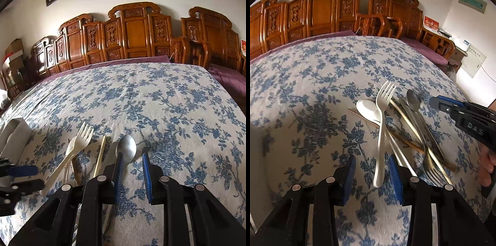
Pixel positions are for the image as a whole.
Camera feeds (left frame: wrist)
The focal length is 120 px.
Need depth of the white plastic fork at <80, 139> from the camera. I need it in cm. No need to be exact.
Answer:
18 cm
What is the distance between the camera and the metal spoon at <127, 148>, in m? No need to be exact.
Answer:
0.16 m
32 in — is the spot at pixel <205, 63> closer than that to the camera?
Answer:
Yep
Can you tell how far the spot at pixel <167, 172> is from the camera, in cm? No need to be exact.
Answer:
14 cm
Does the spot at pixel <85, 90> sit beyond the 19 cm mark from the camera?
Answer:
Yep
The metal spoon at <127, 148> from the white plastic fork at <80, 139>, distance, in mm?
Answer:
79 mm
